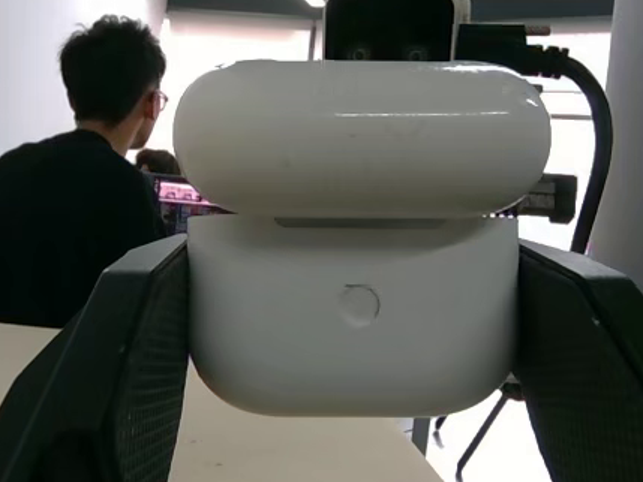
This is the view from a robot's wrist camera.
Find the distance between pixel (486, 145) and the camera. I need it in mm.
75 mm
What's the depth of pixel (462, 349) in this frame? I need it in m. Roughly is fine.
0.09 m
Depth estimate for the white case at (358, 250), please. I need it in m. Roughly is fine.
0.09 m
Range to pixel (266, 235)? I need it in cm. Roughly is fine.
9 cm
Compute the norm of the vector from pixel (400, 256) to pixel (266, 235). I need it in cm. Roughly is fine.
2 cm
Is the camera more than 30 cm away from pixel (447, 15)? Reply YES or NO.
NO
